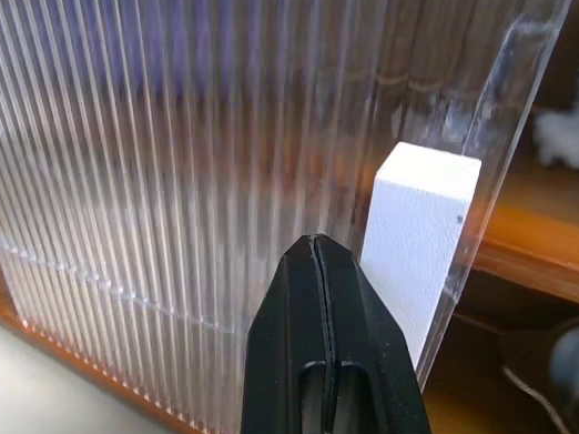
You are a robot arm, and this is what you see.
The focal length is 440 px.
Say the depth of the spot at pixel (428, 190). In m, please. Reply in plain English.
The spot at pixel (428, 190) lies at roughly 0.089 m from the camera.
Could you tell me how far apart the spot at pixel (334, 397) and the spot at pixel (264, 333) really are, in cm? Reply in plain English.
The segment joining the spot at pixel (334, 397) and the spot at pixel (264, 333) has a length of 1.6 cm.
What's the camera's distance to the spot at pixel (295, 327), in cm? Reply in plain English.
The distance between the lens and the spot at pixel (295, 327) is 7.5 cm.
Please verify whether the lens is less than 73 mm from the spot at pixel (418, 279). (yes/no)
no
